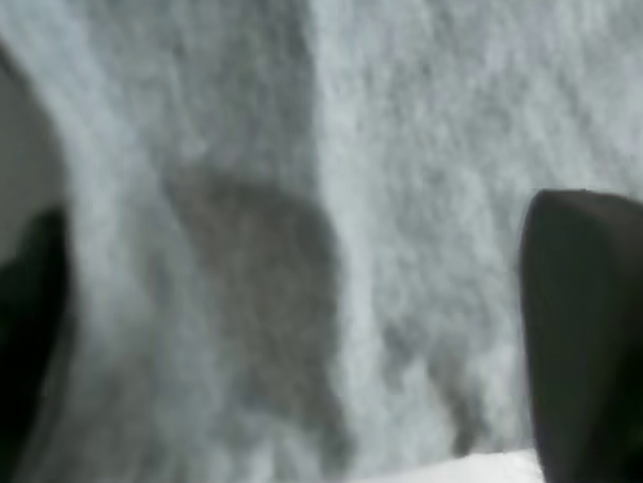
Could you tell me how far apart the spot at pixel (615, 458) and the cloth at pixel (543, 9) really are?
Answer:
12.8 cm
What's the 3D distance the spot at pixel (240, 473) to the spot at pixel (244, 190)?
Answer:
5.1 cm
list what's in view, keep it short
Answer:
grey fabric, two dark gripper fingers, a bit of white surface
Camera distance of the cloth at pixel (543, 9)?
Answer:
17.6 cm
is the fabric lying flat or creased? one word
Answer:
creased
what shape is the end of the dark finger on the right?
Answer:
It's blunt and nearly flat across the top, with a rounded corner.
